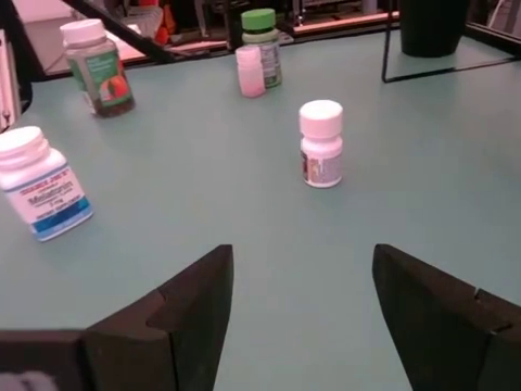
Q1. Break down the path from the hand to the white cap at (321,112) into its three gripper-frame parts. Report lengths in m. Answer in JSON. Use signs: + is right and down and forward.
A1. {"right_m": 0.031, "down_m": -0.021, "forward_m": 0.187}

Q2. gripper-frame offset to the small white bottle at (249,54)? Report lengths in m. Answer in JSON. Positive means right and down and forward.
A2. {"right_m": -0.037, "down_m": -0.069, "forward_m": 0.393}

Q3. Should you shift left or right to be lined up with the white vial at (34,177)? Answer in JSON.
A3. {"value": "left"}

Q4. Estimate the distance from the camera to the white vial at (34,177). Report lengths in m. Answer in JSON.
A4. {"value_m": 0.263}

